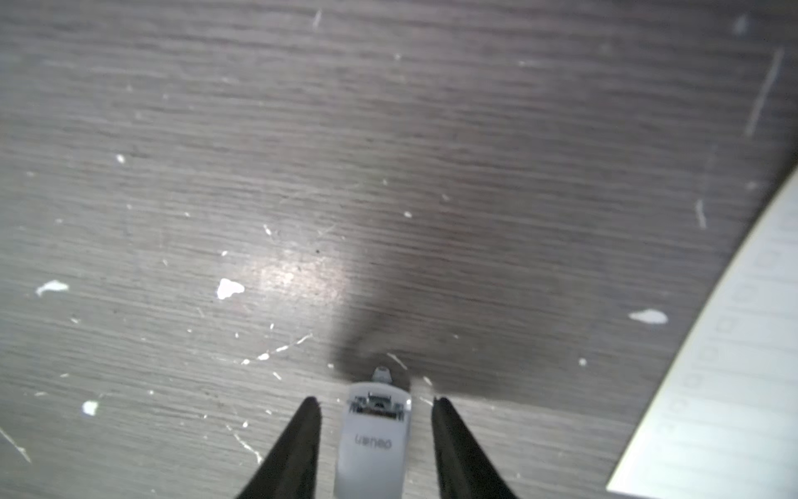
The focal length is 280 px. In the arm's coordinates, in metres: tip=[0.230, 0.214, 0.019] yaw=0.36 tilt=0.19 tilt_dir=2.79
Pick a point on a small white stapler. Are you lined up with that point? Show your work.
Small white stapler: pixel (373, 441)
Going straight down, the gripper lands at: (386, 410)
Error right in the picture ≈ -0.002 m
Error up in the picture ≈ 0.002 m
Picture right, in the arm's axes = (cos(yaw), sin(yaw)) = (cos(0.36), sin(0.36)) = (0.936, 0.352)
Picture up, in the arm's axes = (-sin(yaw), cos(yaw)) = (-0.352, 0.936)
Move = error right × picture right + error up × picture up = -0.002 × (0.936, 0.352) + 0.002 × (-0.352, 0.936) = (-0.003, 0.001) m
Goal = tip + move = (0.230, 0.214) + (-0.003, 0.001) = (0.227, 0.215) m
Length of the move = √((-0.003)² + 0.001²) = 0.003 m
Lined up (within 0.02 m)? 0.003 < 0.02, so yes
